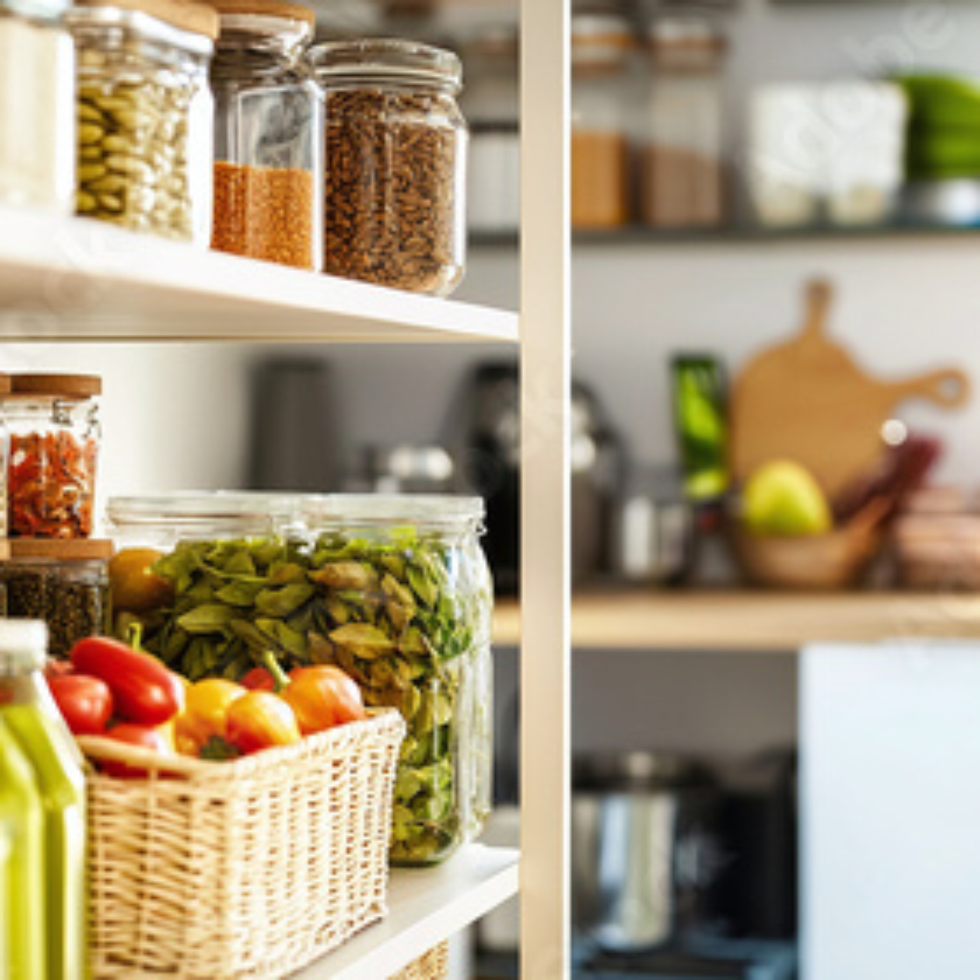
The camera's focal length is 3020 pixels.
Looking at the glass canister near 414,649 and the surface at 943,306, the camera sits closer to the glass canister near 414,649.
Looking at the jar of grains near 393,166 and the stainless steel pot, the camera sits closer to the jar of grains.
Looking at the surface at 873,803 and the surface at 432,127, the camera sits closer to the surface at 432,127.
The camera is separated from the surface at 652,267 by 3.98 m.
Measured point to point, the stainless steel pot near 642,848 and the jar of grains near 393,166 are 1.91 m apart.
